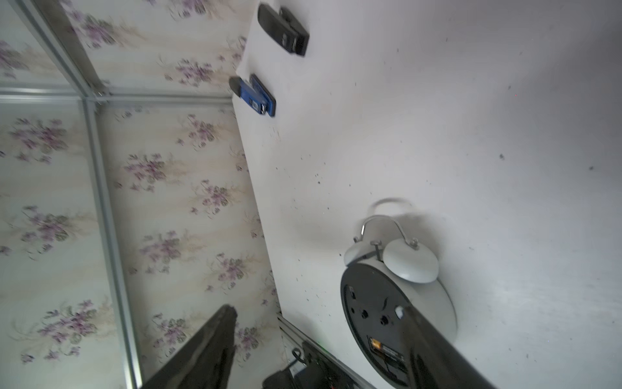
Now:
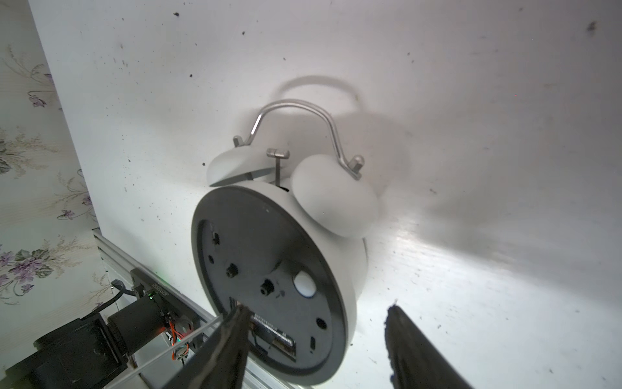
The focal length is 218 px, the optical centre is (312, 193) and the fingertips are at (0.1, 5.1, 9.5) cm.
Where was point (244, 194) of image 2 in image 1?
[363, 266]
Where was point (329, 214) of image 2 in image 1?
[405, 271]
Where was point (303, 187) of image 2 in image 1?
[389, 258]
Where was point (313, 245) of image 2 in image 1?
[399, 289]
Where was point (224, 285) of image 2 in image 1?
[362, 327]
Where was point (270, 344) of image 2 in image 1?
[397, 368]
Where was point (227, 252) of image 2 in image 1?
[360, 303]
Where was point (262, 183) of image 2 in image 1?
[371, 260]
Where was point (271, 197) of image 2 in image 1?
[375, 266]
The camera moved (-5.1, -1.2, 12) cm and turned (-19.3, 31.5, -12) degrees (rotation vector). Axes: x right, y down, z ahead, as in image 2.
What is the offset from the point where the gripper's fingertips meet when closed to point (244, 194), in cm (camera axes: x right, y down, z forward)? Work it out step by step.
In image 1: (363, 266)
Lens distortion: small, but non-square pixels can throw off triangulation
Depth by eye ≈ 10.8 cm
Right of the camera = (x - centre x) · depth / focal length = (244 - 312) · 10.8 / 218 = -3.4 cm
Down from the camera = (y - centre y) · depth / focal length = (194 - 193) · 10.8 / 218 = 0.0 cm
Offset = (right, down, depth) - fingertips = (-3.4, 0.0, 10.8) - (0.1, 5.1, 9.5) = (-3.5, -5.1, 1.3) cm
Would closing now pinch that exact spot? no
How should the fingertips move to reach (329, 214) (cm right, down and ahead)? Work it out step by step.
In image 1: (405, 271)
Lens distortion: small
Without the rotation = (405, 271) rotated by (19.3, -31.5, 12) degrees = (269, 195)
Disparity in x = 269 - 329 = -60 px
Pixels from centre = 269 - 312 = -43 px
Depth = (focal length · move right - pixels from centre · move ahead) / disparity = (218 · (-5.1) - (-43) · 12) / (-60) = (-1111.8 - (-516)) / (-60) = -595.8 / (-60) = 9.9 cm
Right of the camera = (x - centre x) · depth / focal length = (329 - 312) · 9.9 / 218 = 0.8 cm
Down from the camera = (y - centre y) · depth / focal length = (214 - 193) · 9.9 / 218 = 1.0 cm
Offset = (right, down, depth) - fingertips = (0.8, 1.0, 9.9) - (0.1, 5.1, 9.5) = (0.7, -4.1, 0.4) cm
Would closing now pinch that exact spot? no
